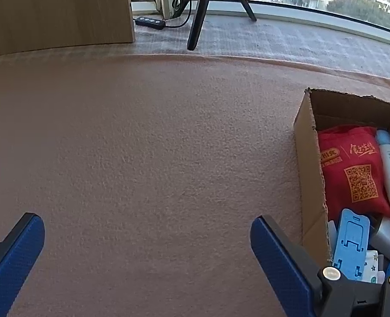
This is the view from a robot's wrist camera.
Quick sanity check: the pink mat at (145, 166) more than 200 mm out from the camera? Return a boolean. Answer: true
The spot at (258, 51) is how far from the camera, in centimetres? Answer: 44.0
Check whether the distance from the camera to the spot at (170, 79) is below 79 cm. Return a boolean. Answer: true
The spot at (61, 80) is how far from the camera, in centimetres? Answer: 39.4
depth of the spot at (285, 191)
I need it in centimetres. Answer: 28.3
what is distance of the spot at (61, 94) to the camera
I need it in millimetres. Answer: 372
